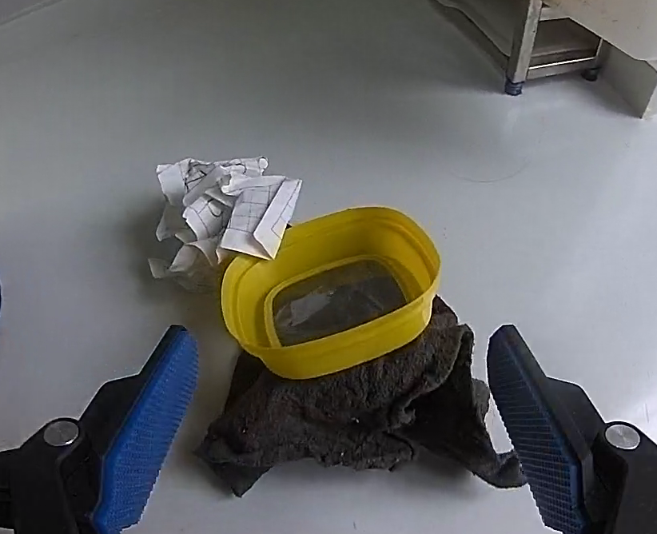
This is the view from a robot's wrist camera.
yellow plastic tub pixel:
(332, 291)
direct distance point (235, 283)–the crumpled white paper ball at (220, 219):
0.031 metres
